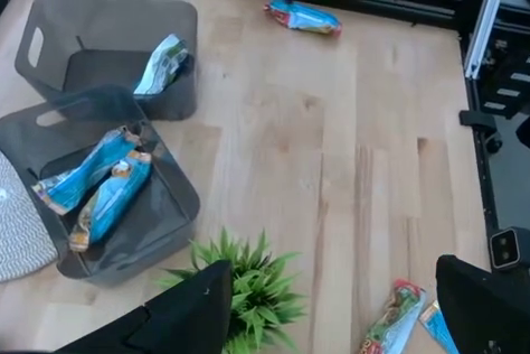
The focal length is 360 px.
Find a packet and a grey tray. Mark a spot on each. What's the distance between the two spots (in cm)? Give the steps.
Packet: pixel (390, 331), depth ≈ 40.0 cm
Grey tray: pixel (45, 141), depth ≈ 40.5 cm
Gap in the image plane ≈ 44.2 cm
Depth gap = 40.5 - 40.0 = 0.5 cm
Distance = √(gap in the image plane² + depth gap²) = √(44.2² + 0.5²) = 44.2 cm
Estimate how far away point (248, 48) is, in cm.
56.7
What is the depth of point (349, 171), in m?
0.498
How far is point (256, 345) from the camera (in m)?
0.253
